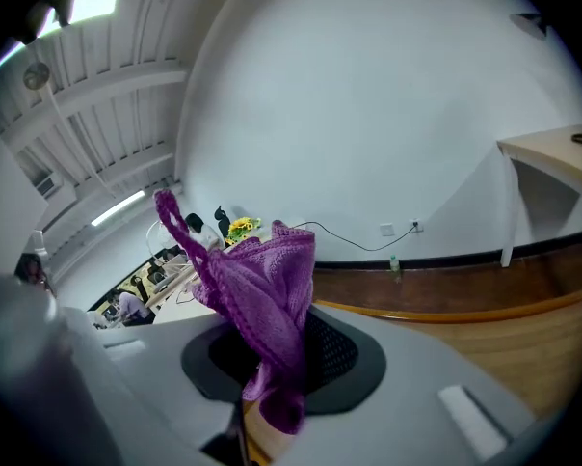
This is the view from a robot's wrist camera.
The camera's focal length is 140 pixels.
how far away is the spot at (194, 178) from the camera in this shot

about 98.8 in

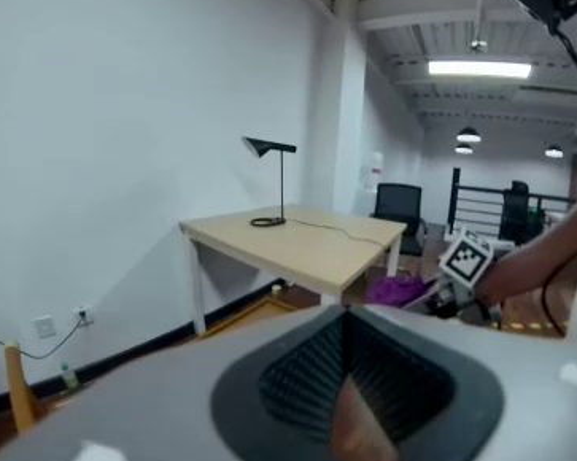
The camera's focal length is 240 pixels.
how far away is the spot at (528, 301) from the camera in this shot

about 60.4 in

